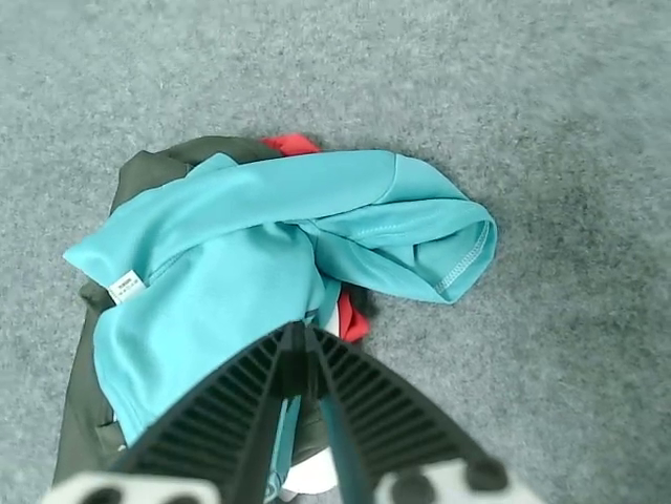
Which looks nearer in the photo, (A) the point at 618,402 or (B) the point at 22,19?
(A) the point at 618,402

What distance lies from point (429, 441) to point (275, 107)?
28.8 cm

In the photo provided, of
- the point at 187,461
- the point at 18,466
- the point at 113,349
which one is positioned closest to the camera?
the point at 187,461

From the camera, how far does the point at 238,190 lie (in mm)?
256

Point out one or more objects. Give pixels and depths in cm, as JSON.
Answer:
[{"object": "crumpled teal shirt", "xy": [274, 253], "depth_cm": 24.3}, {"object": "dark shirt", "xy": [79, 421], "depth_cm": 27.7}, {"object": "red shirt", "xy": [288, 143], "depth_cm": 30.5}]

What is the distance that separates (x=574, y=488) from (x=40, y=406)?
351 millimetres

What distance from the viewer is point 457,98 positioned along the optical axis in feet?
1.025

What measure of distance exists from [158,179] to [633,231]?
277mm

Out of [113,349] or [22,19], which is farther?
[22,19]

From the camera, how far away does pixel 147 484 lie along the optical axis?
2.90 inches

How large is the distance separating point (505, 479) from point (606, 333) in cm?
24.9

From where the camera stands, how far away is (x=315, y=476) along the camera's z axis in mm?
256

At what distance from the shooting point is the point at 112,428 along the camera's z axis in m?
0.261

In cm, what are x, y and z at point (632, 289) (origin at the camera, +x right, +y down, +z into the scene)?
(17.8, 2.5, 28.1)

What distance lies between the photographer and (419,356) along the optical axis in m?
0.294

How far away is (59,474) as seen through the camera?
0.940ft

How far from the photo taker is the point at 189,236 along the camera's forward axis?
0.241 m

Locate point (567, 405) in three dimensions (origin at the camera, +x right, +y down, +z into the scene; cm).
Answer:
(14.1, 9.3, 28.3)
